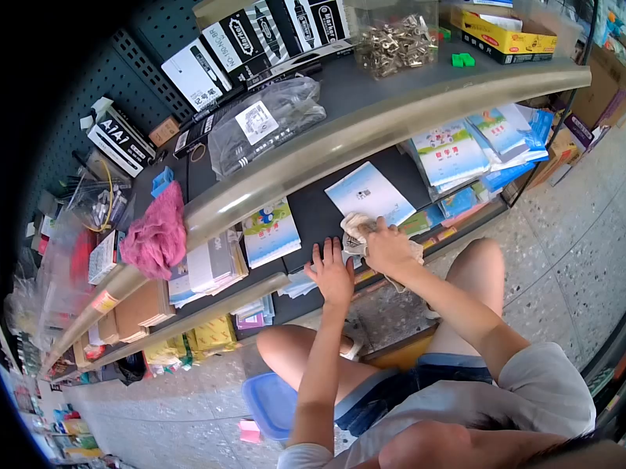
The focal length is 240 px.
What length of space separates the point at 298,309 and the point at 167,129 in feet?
2.665

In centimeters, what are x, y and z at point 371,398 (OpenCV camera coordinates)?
(12.2, 37.3, 44.2)

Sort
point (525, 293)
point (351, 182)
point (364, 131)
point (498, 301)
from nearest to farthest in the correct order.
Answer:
point (364, 131), point (498, 301), point (351, 182), point (525, 293)

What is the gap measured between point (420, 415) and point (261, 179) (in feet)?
1.246

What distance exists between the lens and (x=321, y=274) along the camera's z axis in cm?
50.9

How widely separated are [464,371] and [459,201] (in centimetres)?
70.6

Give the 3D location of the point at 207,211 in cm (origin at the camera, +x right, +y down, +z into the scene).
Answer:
(-12.5, -2.7, 26.5)

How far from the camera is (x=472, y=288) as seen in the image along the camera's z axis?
457 mm

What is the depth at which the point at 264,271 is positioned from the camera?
0.584 meters

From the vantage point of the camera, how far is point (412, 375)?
18.16 inches

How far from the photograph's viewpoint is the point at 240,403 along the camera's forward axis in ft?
3.310

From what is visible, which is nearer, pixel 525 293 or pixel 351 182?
pixel 351 182

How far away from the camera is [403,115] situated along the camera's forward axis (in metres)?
0.232

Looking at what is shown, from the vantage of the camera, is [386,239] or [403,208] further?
[403,208]

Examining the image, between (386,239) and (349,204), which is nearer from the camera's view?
(386,239)

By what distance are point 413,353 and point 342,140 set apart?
58.2 cm

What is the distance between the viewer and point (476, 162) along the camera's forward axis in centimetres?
45.9

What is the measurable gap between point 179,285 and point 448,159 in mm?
808

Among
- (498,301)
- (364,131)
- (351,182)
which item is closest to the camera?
(364,131)

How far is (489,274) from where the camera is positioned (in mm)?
433

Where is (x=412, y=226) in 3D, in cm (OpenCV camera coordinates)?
(40.6, -3.5, 92.5)

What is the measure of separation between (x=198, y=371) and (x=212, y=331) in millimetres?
443

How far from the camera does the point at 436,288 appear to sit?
376mm
